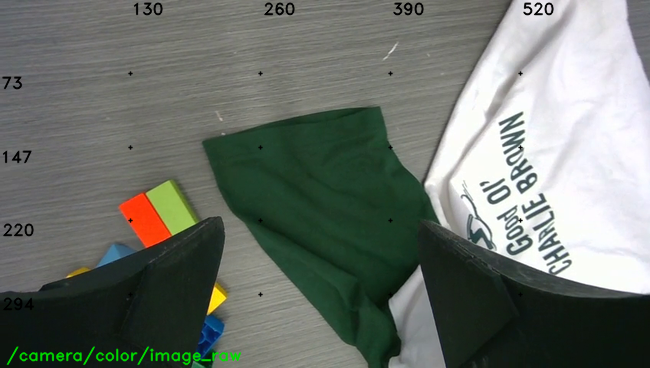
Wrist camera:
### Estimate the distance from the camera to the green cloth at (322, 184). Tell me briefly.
The green cloth at (322, 184) sits about 13.1 inches away.

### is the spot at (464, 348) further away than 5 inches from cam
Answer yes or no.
No.

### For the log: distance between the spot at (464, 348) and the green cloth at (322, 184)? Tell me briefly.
About 9.6 inches, straight-line.

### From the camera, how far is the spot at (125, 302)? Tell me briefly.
I'd estimate 3.0 inches.

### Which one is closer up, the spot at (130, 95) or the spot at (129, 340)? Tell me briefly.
The spot at (129, 340), I think.

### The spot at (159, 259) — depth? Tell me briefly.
It's roughly 3.7 inches from the lens.

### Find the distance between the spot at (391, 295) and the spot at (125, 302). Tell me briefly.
That's roughly 12.3 inches.

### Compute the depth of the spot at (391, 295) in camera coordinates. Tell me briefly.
Roughly 13.9 inches from the viewpoint.

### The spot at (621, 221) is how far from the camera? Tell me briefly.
Looks like 15.6 inches.

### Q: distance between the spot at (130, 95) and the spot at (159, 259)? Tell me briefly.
About 10.8 inches, straight-line.

